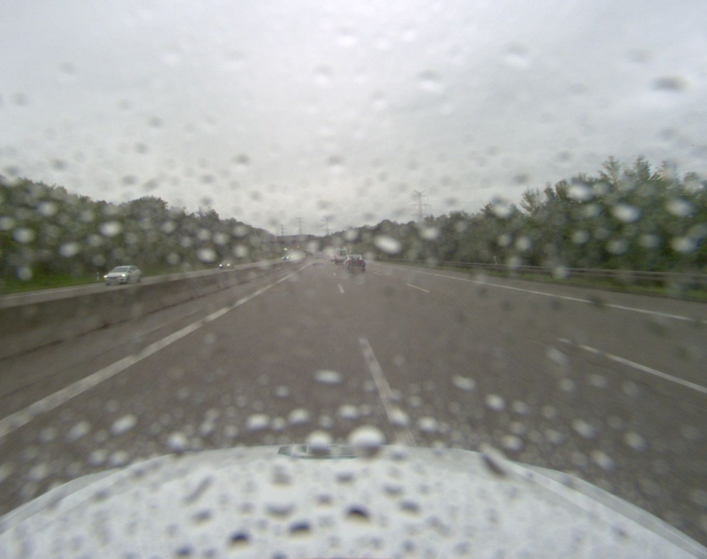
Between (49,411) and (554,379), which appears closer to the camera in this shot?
(49,411)

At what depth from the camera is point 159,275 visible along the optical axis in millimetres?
65787

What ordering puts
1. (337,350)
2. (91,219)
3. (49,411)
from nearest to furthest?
(49,411) < (337,350) < (91,219)

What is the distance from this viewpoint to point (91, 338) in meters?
9.54

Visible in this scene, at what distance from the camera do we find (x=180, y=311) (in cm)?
1442

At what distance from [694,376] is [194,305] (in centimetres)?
1312

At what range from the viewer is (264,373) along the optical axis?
6.67 m

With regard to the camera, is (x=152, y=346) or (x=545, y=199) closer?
(x=152, y=346)

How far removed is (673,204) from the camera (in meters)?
24.9

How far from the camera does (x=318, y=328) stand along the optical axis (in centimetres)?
1083

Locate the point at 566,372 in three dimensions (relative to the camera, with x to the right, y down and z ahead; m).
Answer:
(2.69, 1.16, 6.81)

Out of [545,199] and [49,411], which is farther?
[545,199]

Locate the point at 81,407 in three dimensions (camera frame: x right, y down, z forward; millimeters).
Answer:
(-2845, 1318, 5096)

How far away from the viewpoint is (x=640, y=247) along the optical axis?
2600 cm

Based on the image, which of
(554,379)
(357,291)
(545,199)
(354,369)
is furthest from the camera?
(545,199)

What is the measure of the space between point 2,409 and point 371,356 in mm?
4771

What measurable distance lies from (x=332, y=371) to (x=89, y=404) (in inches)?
116

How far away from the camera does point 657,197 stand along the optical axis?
26.2 metres

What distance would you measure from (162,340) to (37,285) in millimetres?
41828

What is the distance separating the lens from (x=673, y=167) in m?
26.9

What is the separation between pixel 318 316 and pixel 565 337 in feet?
19.1

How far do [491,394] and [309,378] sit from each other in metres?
2.16

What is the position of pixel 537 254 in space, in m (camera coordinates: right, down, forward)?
(13.14, -1.85, 37.90)
